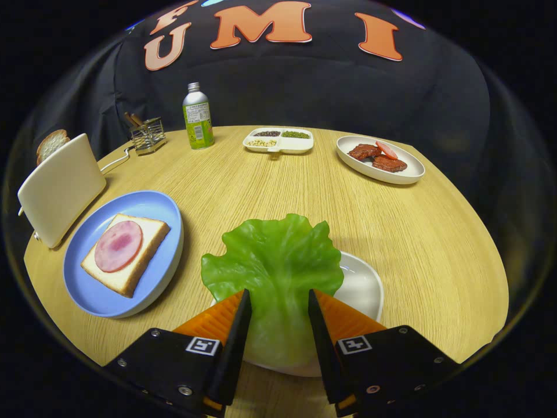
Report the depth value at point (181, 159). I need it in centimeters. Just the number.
39.2
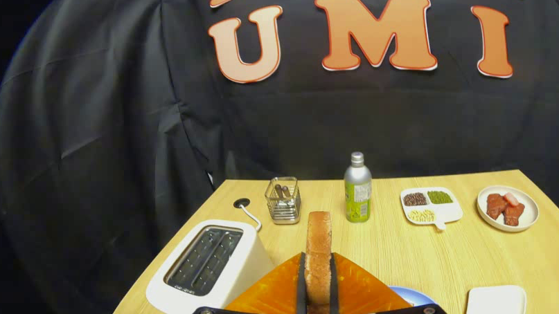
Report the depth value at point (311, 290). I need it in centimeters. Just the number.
9.6
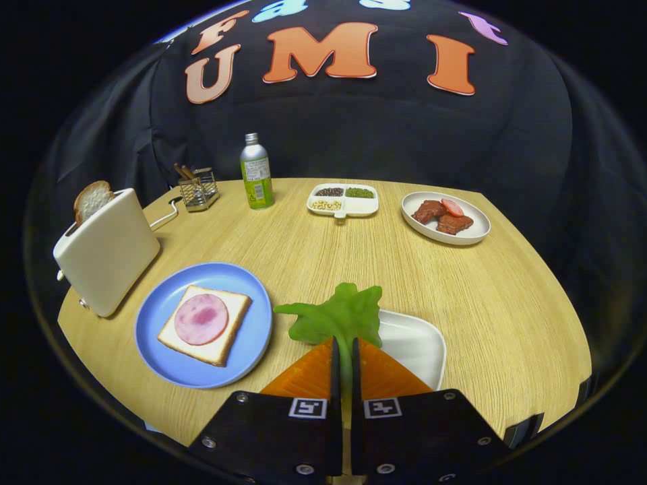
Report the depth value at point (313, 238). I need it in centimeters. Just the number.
39.7
